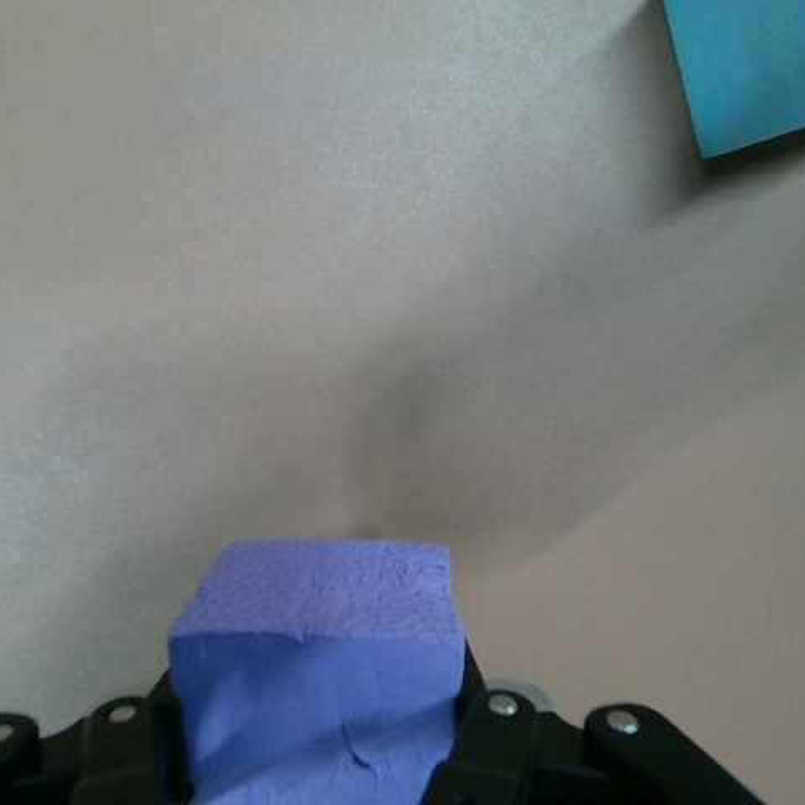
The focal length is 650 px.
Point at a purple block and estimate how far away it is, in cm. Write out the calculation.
Pixel: (314, 649)
Endpoints: (171, 672), (462, 672)
Apparent size = 462 - 171 = 291 px
Actual size ~ 5.5 cm
Depth = focal length * actual size / apparent size = 650 * 5.5 / 291 = 12.3 cm
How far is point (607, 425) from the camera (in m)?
0.236
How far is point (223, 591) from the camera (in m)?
0.131
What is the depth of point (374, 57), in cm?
20.9
